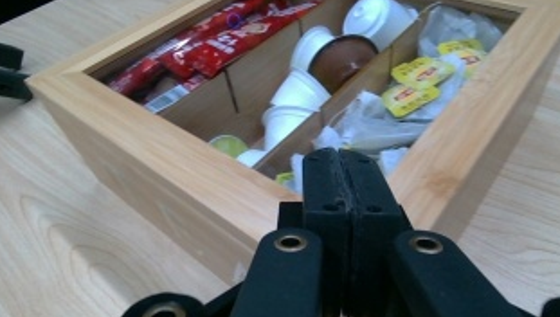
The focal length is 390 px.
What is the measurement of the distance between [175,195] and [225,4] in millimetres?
180

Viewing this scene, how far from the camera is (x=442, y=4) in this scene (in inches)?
9.96

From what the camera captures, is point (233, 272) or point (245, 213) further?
point (233, 272)

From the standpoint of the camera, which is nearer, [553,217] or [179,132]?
[179,132]

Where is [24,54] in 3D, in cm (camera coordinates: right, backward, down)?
(-28.7, -45.8, -11.6)

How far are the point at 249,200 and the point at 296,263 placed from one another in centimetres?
8.0

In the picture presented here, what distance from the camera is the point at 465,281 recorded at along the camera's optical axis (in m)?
0.061

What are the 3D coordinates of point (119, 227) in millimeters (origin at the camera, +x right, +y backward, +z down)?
(-104, -261, 46)

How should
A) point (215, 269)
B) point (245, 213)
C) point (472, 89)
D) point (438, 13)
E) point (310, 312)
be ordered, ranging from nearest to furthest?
point (310, 312)
point (245, 213)
point (472, 89)
point (215, 269)
point (438, 13)

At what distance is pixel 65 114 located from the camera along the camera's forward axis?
0.698 feet

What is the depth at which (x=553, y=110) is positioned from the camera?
27.6 cm

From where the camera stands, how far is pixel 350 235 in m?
0.081

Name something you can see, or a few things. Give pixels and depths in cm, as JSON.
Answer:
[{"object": "sachet", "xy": [416, 74], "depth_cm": 23.4}, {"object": "box", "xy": [195, 181], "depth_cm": 15.7}]

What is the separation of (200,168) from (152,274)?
4.15 inches

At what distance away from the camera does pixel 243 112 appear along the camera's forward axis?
0.260m

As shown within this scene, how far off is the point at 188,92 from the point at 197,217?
8.7cm

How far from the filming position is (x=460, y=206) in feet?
0.528

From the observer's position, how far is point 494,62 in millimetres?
184
